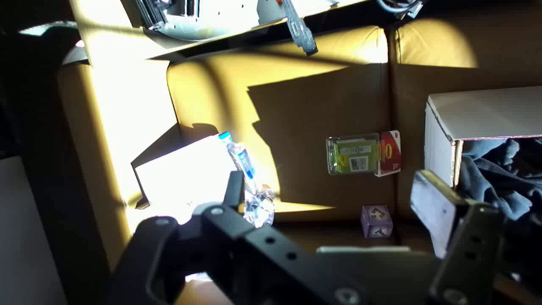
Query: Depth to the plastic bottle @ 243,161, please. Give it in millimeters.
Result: 806
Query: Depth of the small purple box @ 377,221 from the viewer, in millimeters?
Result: 796
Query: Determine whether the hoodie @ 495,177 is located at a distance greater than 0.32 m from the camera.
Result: yep
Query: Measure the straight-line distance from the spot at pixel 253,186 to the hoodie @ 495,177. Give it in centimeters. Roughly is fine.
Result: 52
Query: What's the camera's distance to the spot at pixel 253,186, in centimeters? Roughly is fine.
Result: 82
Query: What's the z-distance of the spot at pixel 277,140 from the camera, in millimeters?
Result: 807
